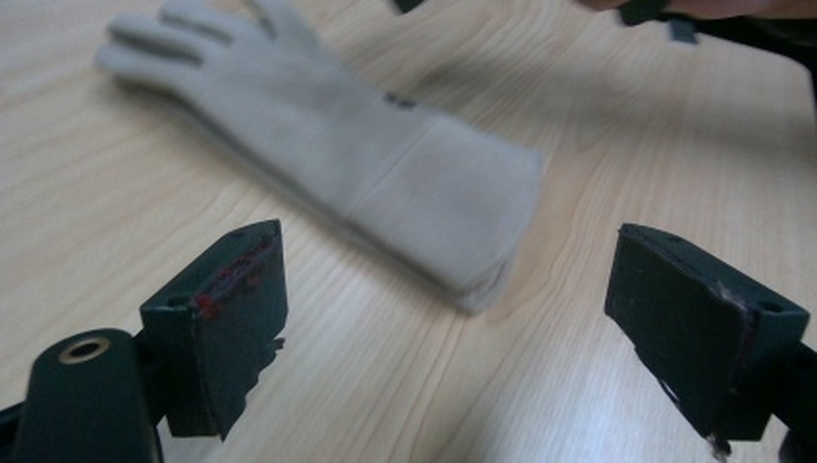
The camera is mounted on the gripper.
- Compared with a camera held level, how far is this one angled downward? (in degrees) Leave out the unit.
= 48
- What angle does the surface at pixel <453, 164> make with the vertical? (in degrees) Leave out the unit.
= 69
